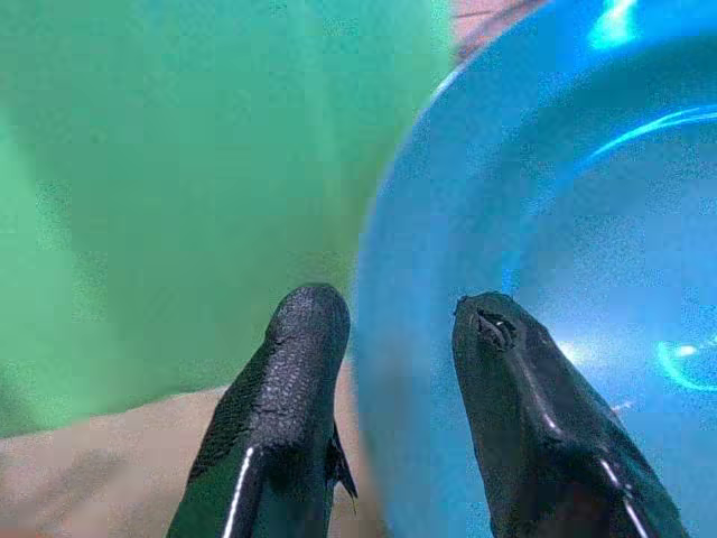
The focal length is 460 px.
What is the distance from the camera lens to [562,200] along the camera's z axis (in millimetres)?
139

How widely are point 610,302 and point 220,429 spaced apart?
11.7 cm

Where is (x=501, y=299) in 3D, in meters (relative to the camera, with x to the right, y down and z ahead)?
(0.028, 0.006, 0.090)

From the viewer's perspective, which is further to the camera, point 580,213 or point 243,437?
point 580,213

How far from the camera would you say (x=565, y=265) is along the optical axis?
0.14 meters

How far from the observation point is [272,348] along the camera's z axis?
0.245ft

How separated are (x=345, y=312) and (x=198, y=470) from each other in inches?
1.80

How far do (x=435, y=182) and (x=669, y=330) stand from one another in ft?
0.26

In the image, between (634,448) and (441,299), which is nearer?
(634,448)

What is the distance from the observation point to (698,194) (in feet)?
0.44

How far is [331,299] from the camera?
92mm

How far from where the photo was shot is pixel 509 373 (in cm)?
7.0

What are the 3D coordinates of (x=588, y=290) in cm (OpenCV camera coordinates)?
(6.8, 0.6, 13.5)

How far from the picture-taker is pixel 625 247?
0.442ft

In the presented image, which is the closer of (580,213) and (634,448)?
(634,448)

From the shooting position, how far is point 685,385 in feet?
0.42

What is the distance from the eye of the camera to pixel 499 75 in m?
0.13

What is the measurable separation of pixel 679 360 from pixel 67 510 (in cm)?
32.5

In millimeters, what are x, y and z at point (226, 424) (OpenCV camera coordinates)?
(-19, 21, 63)

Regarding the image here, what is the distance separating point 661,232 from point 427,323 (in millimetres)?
75

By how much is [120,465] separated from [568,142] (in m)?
0.32
